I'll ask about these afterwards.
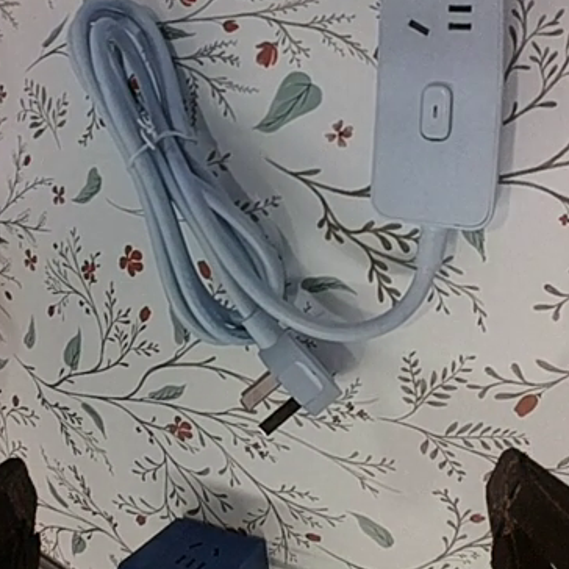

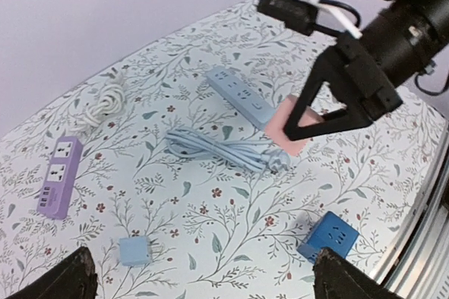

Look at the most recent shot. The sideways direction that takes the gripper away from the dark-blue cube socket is left.
